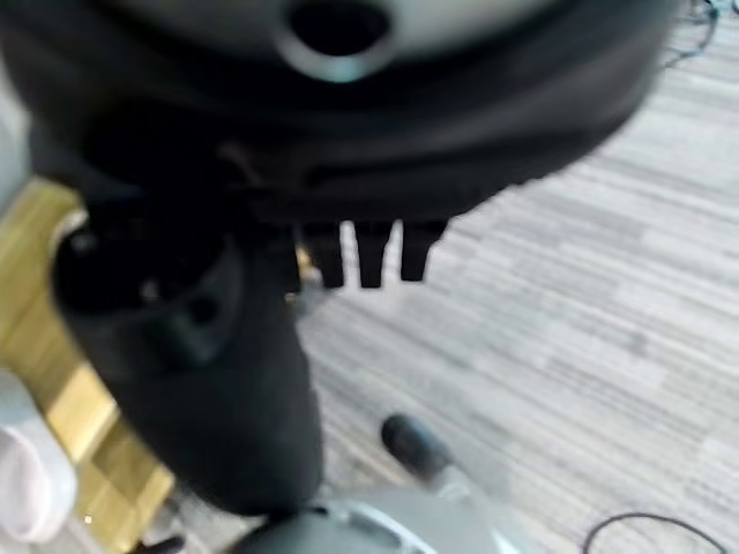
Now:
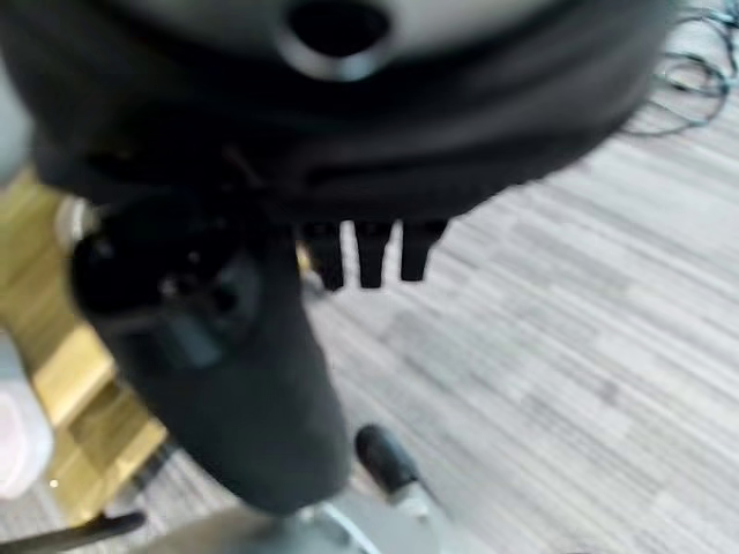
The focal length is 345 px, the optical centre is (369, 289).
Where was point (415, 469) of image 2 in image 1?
[448, 452]
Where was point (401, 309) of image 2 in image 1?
[409, 294]
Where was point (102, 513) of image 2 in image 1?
[140, 541]
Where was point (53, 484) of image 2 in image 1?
[88, 520]
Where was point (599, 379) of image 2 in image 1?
[625, 331]
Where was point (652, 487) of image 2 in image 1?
[697, 434]
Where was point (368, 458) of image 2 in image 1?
[397, 448]
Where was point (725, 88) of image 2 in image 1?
[714, 12]
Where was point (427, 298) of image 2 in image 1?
[435, 277]
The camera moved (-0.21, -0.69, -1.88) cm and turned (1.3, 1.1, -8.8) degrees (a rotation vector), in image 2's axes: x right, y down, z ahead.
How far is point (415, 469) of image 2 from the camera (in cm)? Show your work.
In image 1: (448, 452)
Lens distortion: small
With the camera's turn undone = (448, 452) rotated by (-1.3, -1.1, 8.8) degrees = (415, 471)
Parallax in y = 471 - 469 = 2 px, too small to triangulate
Depth ≈ 52.4 cm
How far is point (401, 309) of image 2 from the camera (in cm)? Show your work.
In image 1: (409, 294)
Lens distortion: small
With the camera's turn undone = (409, 294) rotated by (-1.3, -1.1, 8.8) degrees = (401, 307)
Parallax in y = 307 - 309 = -2 px, too small to triangulate
Depth ≈ 63.5 cm
